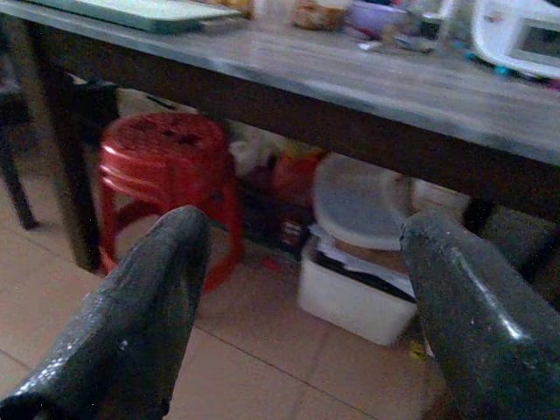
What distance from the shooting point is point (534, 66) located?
61.9 cm

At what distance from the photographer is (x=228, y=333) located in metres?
0.894

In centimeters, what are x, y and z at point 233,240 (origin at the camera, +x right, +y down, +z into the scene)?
(-14.0, 9.4, 98.9)

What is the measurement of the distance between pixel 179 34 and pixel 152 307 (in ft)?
1.915

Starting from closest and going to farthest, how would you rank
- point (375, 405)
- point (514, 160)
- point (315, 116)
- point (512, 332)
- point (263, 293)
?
1. point (512, 332)
2. point (514, 160)
3. point (315, 116)
4. point (375, 405)
5. point (263, 293)

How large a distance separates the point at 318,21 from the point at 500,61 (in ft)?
1.204

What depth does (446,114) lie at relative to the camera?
1.319ft

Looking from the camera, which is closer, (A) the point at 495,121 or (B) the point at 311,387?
(A) the point at 495,121

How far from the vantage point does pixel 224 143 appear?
800 millimetres

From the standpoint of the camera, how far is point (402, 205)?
905mm

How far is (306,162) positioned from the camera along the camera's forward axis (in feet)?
3.333

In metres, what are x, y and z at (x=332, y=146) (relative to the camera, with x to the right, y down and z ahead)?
(0.065, -0.080, 0.470)

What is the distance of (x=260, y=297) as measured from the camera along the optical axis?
983mm

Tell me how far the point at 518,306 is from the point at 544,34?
0.761 m

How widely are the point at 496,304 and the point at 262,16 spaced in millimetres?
837

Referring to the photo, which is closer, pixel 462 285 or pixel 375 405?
pixel 462 285

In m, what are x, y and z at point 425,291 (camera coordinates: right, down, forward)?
(0.035, 0.021, 0.086)

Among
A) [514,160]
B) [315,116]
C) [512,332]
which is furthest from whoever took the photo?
[315,116]

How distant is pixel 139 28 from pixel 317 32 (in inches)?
14.11

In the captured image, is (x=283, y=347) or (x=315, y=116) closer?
(x=315, y=116)

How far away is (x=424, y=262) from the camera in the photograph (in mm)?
86

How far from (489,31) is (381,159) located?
0.429 metres

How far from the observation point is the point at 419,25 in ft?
2.545
